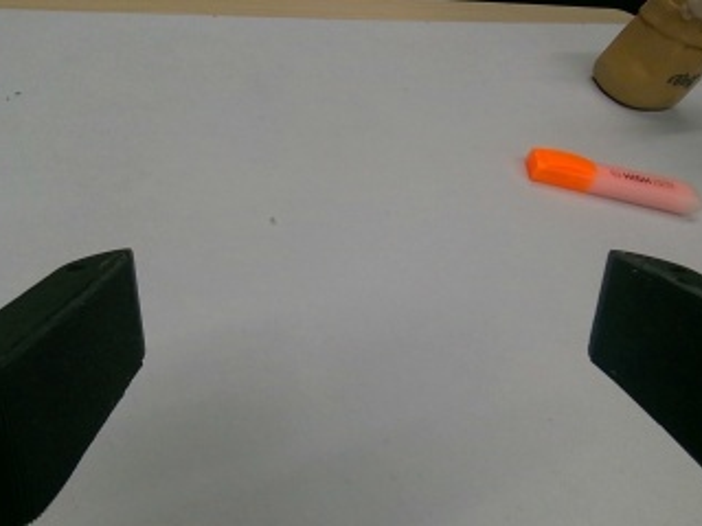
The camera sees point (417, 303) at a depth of 0.233 meters.
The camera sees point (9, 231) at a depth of 0.207 meters.
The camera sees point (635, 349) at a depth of 0.088 meters.
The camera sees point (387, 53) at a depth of 0.392 meters.
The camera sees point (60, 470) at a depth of 0.066 meters.
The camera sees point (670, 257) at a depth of 0.301 meters.
